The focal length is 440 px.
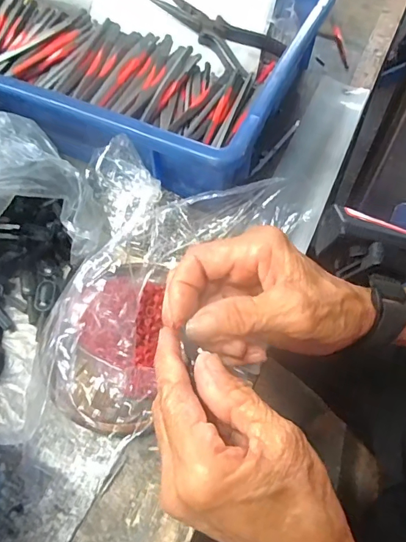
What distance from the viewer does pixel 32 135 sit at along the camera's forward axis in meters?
0.33

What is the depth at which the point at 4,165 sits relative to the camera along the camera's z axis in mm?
280

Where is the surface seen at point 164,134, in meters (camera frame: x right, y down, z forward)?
(-0.026, -0.096, 0.308)

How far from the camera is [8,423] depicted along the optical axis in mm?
285

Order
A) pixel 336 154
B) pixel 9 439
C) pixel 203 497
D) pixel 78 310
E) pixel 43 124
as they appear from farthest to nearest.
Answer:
pixel 336 154
pixel 43 124
pixel 78 310
pixel 9 439
pixel 203 497

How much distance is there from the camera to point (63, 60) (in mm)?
379

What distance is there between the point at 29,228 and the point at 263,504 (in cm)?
24.2

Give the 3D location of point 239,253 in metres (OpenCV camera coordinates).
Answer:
(0.021, -0.010, 0.235)

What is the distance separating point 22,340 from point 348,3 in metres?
0.56

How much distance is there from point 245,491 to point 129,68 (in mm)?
333

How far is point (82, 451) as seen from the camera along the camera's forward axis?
27.6 cm

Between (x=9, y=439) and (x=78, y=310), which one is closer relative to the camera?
(x=9, y=439)

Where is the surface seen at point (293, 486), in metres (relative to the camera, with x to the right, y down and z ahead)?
(0.039, 0.089, 0.183)

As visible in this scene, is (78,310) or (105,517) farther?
(78,310)

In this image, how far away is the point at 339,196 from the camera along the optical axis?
126.9cm

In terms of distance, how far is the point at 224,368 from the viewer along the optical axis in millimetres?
217

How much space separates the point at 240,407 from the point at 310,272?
81 millimetres

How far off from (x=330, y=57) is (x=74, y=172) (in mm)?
343

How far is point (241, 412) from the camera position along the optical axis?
20.1 centimetres

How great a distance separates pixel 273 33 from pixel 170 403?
0.40m

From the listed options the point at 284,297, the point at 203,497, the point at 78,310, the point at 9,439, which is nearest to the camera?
the point at 203,497

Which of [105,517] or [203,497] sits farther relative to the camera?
[105,517]

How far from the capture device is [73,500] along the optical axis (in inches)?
10.36
